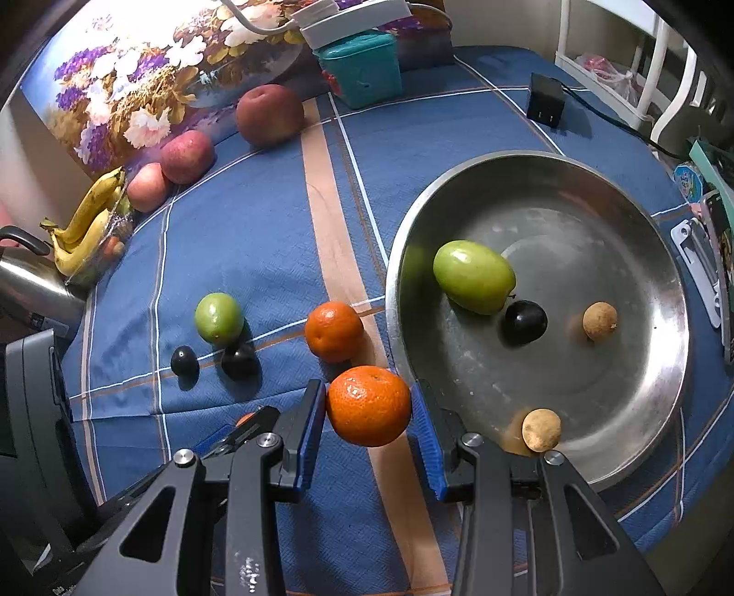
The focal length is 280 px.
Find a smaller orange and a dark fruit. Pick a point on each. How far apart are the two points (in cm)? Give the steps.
Smaller orange: pixel (335, 329), depth ≈ 15.8 cm
Dark fruit: pixel (526, 321), depth ≈ 14.3 cm
Gap across the image ≈ 11.0 cm
Depth gap = 15.8 - 14.3 = 1.5 cm
Straight-line distance = √(gap across the image² + depth gap²) = √(11.0² + 1.5²) = 11.1 cm
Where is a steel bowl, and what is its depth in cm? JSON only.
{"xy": [577, 243], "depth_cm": 16.5}
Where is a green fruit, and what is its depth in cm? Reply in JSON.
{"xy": [477, 278], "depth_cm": 14.1}
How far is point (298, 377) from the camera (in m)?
0.18
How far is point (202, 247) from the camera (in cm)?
24.3
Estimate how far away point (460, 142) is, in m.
0.21
